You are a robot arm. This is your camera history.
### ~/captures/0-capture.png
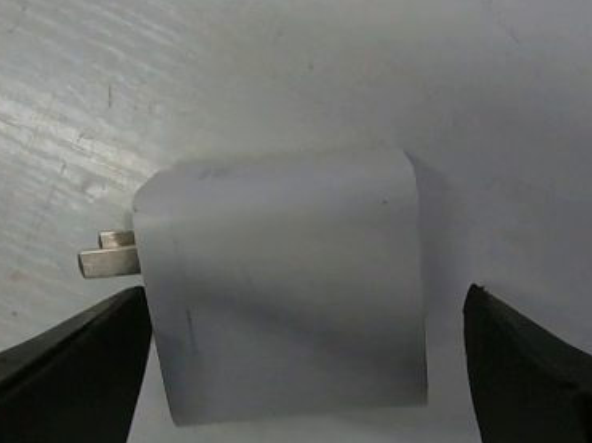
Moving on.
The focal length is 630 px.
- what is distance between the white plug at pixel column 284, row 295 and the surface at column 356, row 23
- approx 6.2 centimetres
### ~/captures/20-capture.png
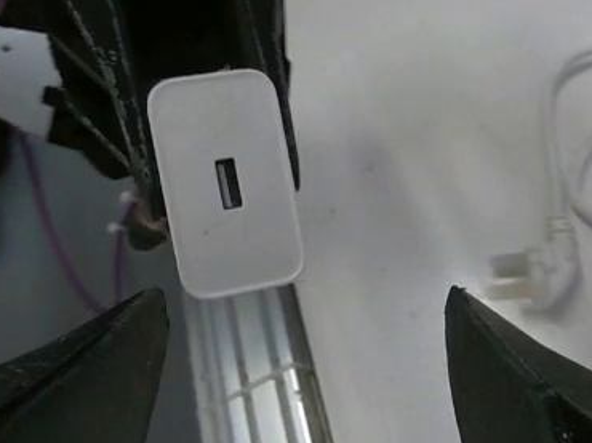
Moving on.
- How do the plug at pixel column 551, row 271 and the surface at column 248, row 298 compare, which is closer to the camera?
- It looks like the plug at pixel column 551, row 271 is nearer.
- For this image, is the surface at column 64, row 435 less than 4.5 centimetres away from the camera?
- no
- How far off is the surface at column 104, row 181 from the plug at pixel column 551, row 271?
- Best guess: 47.7 centimetres.
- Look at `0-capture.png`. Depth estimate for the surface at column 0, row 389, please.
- Around 8.8 centimetres.
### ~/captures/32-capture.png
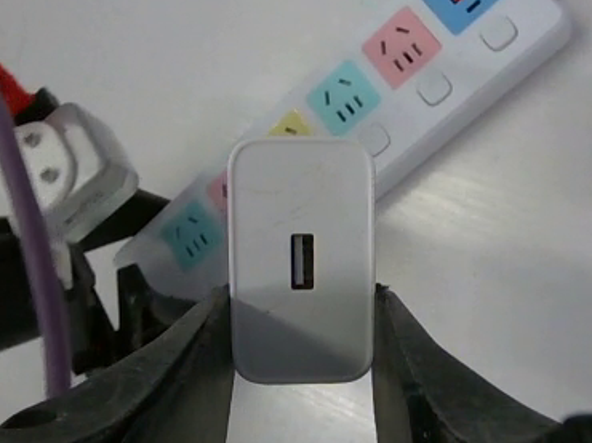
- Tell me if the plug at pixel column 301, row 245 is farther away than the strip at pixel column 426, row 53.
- no
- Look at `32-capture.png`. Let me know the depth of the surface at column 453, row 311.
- It's roughly 34.8 centimetres from the lens.
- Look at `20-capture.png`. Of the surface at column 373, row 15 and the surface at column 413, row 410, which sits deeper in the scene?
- That's the surface at column 373, row 15.
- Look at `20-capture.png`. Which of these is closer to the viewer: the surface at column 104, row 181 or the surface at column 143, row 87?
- The surface at column 143, row 87 is closer.
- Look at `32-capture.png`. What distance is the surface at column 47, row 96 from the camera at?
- It's about 25.7 centimetres away.
